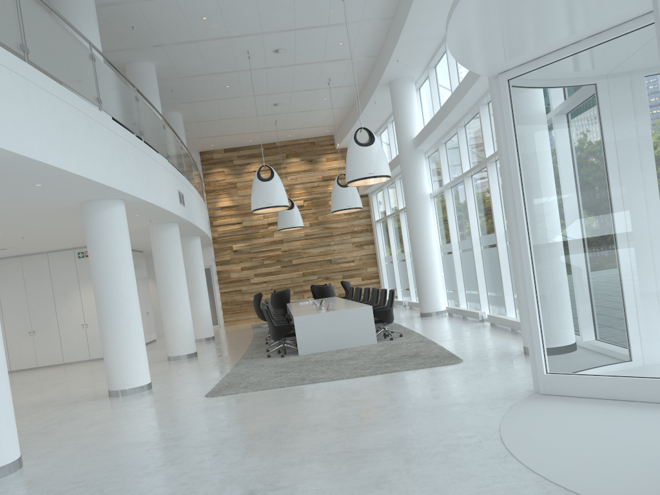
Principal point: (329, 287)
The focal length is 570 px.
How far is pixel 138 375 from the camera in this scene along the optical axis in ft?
29.7

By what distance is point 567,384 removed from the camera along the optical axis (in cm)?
534

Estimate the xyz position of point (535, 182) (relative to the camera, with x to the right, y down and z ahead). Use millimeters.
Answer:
(1937, -982, 5375)

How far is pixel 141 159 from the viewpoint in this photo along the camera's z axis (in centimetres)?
971

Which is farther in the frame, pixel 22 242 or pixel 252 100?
pixel 252 100

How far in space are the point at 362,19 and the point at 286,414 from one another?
9299 millimetres

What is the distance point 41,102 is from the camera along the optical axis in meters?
6.42

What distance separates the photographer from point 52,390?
10696 mm

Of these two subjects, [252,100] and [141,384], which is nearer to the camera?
[141,384]

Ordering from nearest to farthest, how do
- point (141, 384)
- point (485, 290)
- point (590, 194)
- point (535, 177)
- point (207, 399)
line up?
point (590, 194)
point (535, 177)
point (207, 399)
point (141, 384)
point (485, 290)

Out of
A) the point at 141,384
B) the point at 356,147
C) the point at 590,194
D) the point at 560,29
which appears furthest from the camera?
the point at 356,147

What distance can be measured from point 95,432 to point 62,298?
32.4 feet

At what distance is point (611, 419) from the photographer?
4503 mm

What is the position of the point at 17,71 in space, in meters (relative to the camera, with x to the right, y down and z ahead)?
(-3.29, -2.27, 6.02)

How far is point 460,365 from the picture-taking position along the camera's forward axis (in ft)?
25.1

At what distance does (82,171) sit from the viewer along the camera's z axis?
7.23 meters

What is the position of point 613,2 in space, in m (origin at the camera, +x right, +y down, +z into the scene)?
(2.07, -2.08, 4.17)

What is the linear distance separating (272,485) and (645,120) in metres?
4.08

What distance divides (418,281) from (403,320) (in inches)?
42.4

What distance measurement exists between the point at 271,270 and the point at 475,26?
17941 mm

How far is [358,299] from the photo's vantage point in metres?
15.0

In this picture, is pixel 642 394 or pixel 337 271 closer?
pixel 642 394

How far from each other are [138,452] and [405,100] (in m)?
11.7
